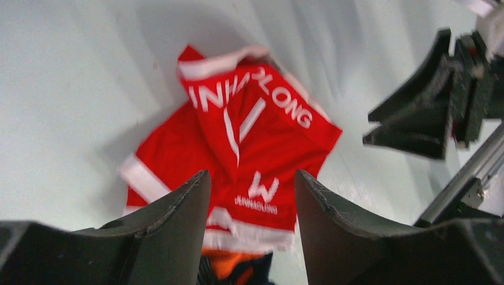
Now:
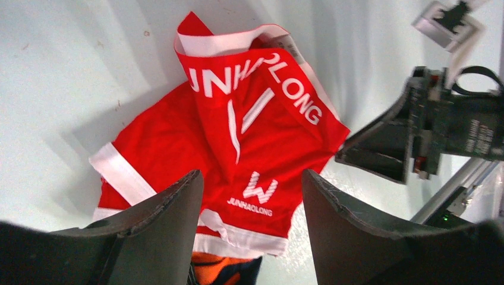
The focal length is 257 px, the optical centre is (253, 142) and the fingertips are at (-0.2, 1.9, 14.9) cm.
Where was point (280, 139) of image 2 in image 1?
[276, 142]
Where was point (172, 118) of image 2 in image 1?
[180, 131]
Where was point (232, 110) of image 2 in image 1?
[229, 120]
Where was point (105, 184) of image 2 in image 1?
[130, 188]
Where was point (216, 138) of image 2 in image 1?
[217, 144]
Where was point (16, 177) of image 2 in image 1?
[62, 187]
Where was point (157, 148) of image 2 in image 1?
[170, 156]
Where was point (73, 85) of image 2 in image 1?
[103, 111]
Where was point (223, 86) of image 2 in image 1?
[216, 100]
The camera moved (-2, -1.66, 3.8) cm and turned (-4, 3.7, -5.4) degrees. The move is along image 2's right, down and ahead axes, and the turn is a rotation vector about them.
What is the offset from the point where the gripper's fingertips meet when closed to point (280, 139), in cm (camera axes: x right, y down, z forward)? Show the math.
Match in image 1: (276, 142)
Lens distortion: small
With the camera's turn undone = (276, 142) rotated by (4, -3.7, 5.4) degrees = (260, 125)
Disparity in x = 260 - 280 = -20 px
Pixels from centre = 260 - 253 = 7 px
Depth = (focal length × move right - pixels from centre × move ahead) / disparity = (257 × (-2) - 7 × 3.8) / (-20) = (-514 - 26.6) / (-20) = -540.6 / (-20) = 27.0 cm
Right of the camera = (x - centre x) × depth / focal length = (280 - 253) × 27.0 / 257 = 2.8 cm
Down from the camera = (y - centre y) × depth / focal length = (139 - 142) × 27.0 / 257 = -0.3 cm
Offset = (right, down, depth) - fingertips = (2.8, -0.3, 27.0) - (-0.2, 1.9, 14.9) = (3.0, -2.2, 12.1) cm
Between the fingers? no
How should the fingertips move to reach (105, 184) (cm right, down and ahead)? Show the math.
Match in image 1: (130, 188)
Lens distortion: small
With the camera's turn undone = (130, 188) rotated by (4, -3.7, 5.4) degrees = (107, 158)
Disparity in y = 158 - 184 = -26 px
Pixels from centre = 158 - 142 = 16 px
Depth = (focal length × move down - pixels from centre × move ahead) / disparity = (257 × (-1.66) - 16 × 3.8) / (-26) = (-426.62 - 60.8) / (-26) = -487.42 / (-26) = 18.7 cm
Right of the camera ≈ -10.9 cm
Down from the camera ≈ 3.1 cm
Offset = (right, down, depth) - fingertips = (-10.9, 3.1, 18.7) - (-0.2, 1.9, 14.9) = (-10.7, 1.2, 3.8) cm
Between the fingers? no
